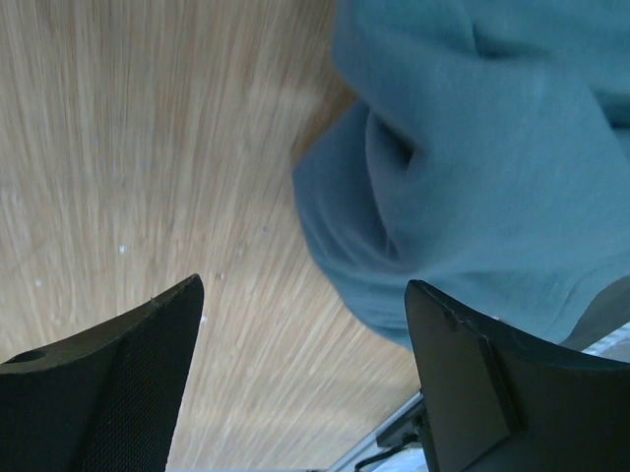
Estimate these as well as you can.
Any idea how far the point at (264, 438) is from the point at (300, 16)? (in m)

They're about 0.425 m apart.

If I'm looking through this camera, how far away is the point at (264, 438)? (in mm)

Roughly 429 mm.

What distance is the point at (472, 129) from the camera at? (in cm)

Looks like 11.8 cm.

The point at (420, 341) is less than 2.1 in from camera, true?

no

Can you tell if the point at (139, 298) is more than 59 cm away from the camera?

no

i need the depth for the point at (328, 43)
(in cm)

14.3 cm from the camera.

